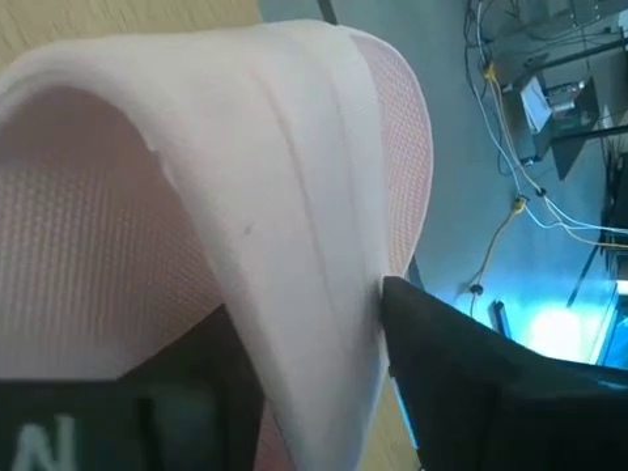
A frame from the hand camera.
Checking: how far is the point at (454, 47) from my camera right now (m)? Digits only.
2.64
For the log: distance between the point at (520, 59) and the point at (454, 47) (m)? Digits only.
0.88
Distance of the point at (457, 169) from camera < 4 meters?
Yes.
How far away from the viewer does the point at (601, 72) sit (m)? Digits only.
3.65
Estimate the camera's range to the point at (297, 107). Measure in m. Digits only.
0.08
